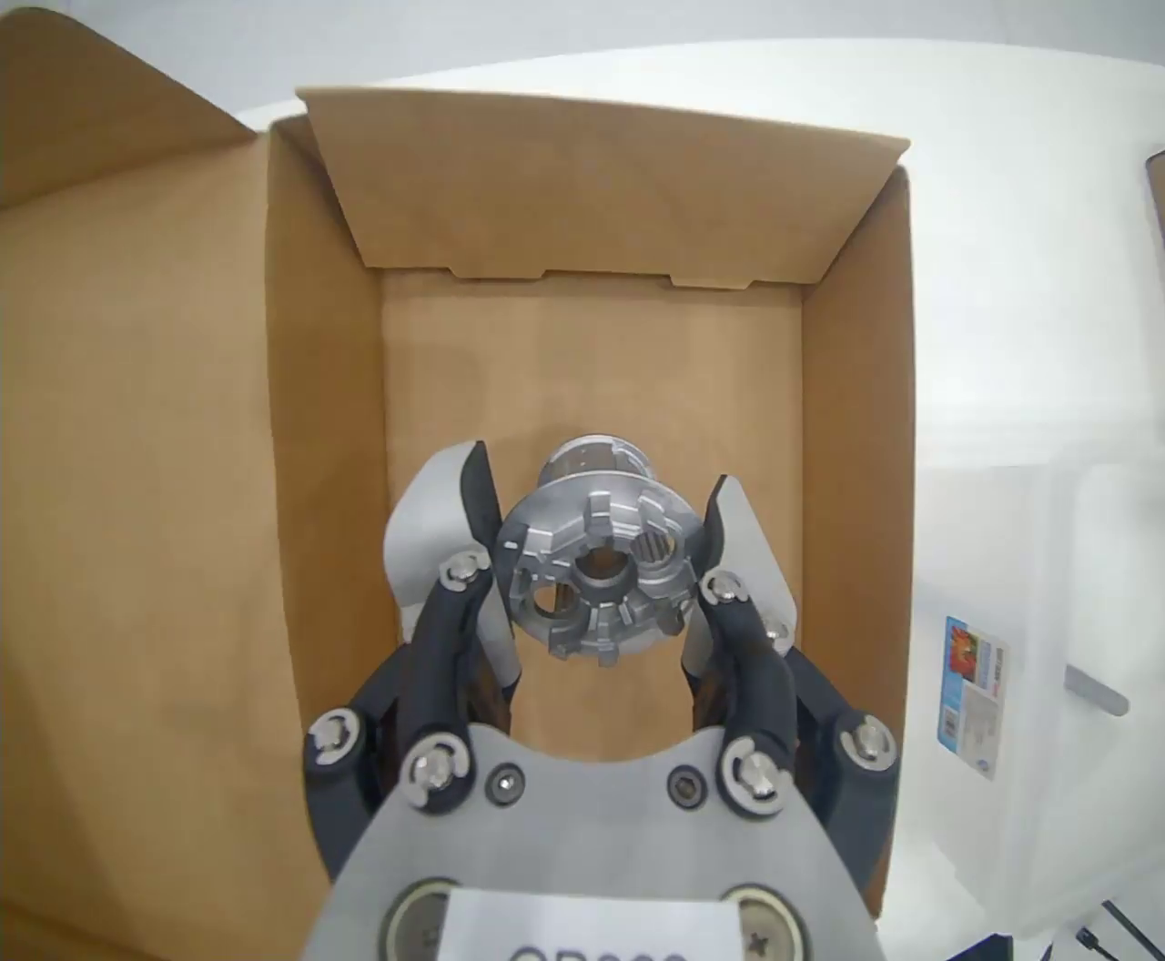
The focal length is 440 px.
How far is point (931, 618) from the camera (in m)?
0.238
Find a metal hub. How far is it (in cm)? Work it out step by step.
Position in the image: (590, 583)
Endpoints: (539, 642), (663, 485)
Span in pixels = √((663 − 539)² + (642 − 485)²) = 200 px
Actual span ≈ 5.5 cm
Distance = focal length × actual span ÷ span in pixels = 440 × 5.5 ÷ 200 = 12.1 cm
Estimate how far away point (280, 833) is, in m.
0.140
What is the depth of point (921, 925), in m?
0.255
